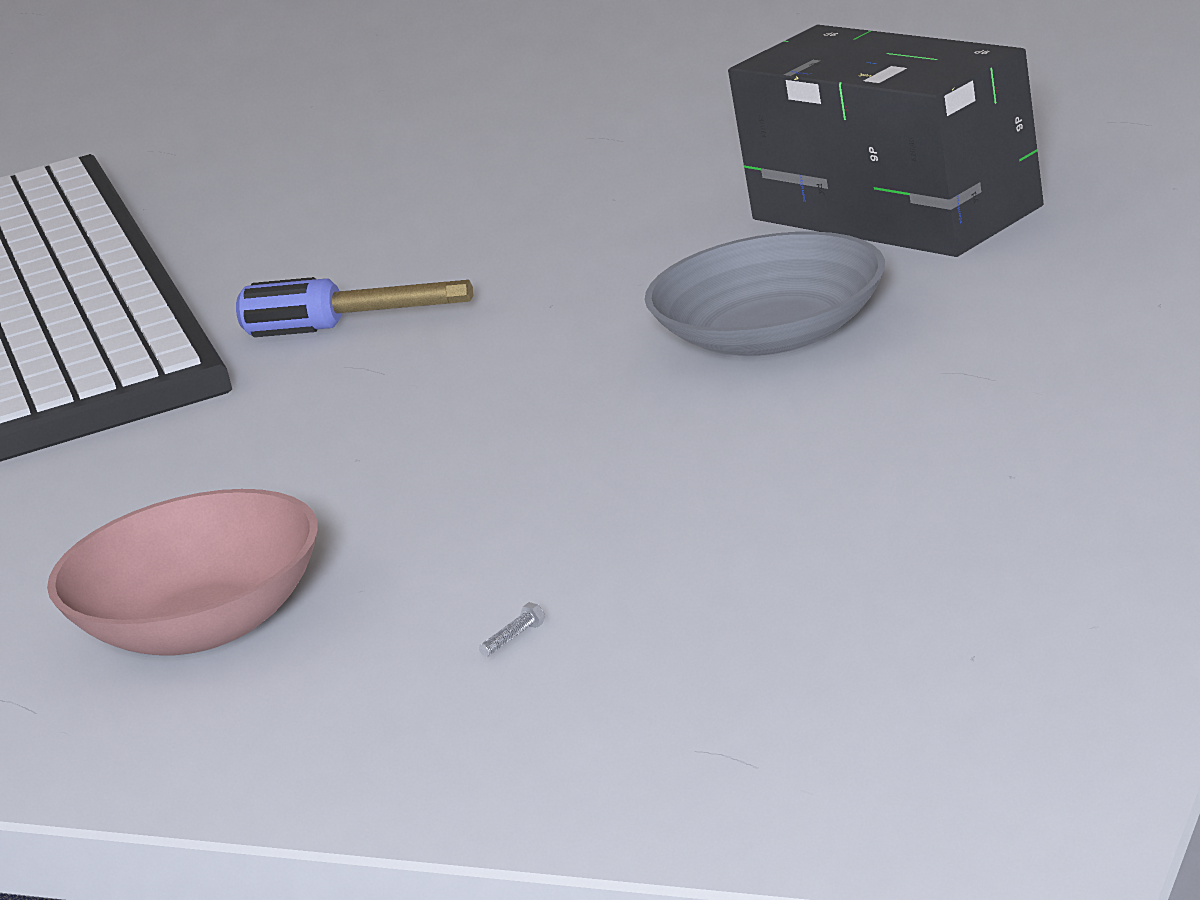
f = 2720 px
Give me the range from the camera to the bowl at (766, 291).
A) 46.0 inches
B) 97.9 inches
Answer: A
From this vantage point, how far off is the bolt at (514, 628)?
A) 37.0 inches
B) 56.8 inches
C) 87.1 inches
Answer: A
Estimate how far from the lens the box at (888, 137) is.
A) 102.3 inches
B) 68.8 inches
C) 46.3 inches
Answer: C
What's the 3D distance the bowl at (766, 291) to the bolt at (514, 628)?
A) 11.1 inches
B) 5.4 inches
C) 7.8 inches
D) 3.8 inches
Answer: A
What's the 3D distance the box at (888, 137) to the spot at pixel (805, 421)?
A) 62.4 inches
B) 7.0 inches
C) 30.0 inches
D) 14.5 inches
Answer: B
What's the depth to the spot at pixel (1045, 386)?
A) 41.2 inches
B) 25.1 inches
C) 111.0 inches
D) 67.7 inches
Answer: A
